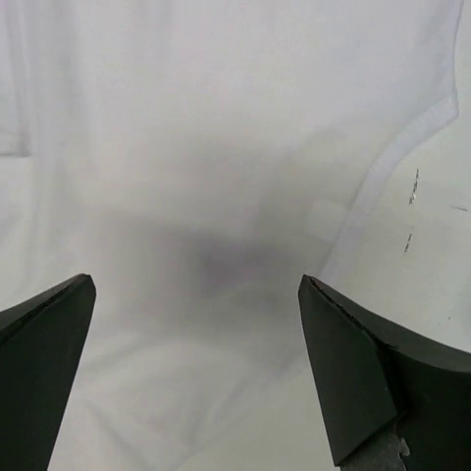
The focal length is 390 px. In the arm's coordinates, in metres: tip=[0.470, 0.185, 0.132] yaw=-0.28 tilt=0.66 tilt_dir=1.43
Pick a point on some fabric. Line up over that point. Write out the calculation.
Fabric: pixel (219, 142)
Where the gripper would land: (220, 227)
Error right in the image ~ -0.001 m
Error up in the image ~ 0.055 m
Image right, in the arm's axes = (cos(yaw), sin(yaw)) = (cos(-0.28), sin(-0.28)) = (0.961, -0.276)
Image up, in the arm's axes = (-sin(yaw), cos(yaw)) = (0.276, 0.961)
Move = error right * image right + error up * image up = -0.001 * (0.961, -0.276) + 0.055 * (0.276, 0.961) = (0.014, 0.053) m
New position = tip + move = (0.470, 0.185) + (0.014, 0.053) = (0.484, 0.238) m
Distance to move = sqrt(0.014**2 + 0.053**2) = 0.055 m
Lined up to begin with (within 0.02 m)? 0.055 >= 0.02, so no
